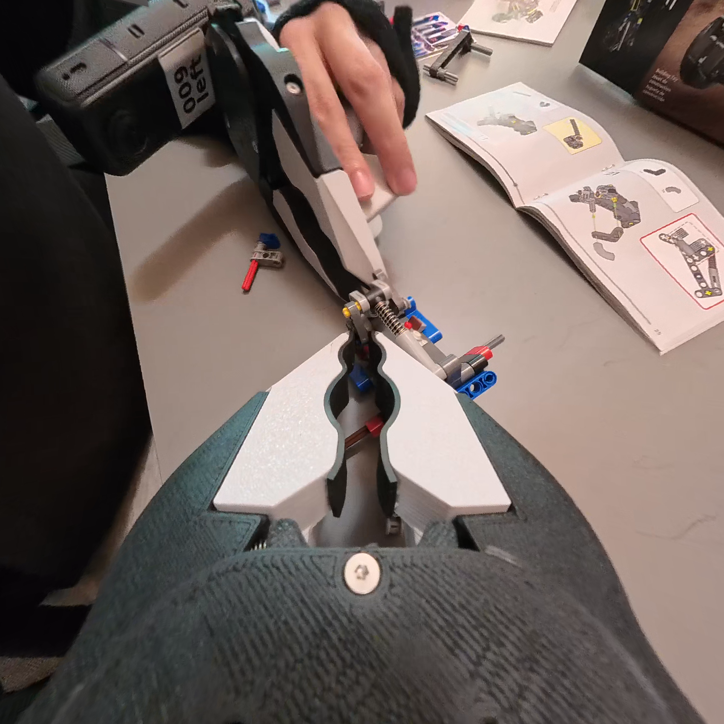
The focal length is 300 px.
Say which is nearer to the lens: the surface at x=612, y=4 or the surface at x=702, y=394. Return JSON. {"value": "surface at x=702, y=394"}
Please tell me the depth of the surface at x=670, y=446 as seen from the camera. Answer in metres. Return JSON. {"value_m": 0.158}
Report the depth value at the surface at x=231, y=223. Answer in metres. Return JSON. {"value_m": 0.236}
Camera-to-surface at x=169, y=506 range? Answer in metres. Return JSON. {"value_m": 0.063}
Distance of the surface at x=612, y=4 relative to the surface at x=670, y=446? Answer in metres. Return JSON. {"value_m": 0.356}
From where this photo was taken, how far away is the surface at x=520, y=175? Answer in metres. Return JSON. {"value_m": 0.230}
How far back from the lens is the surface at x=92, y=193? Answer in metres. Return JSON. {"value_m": 0.267}
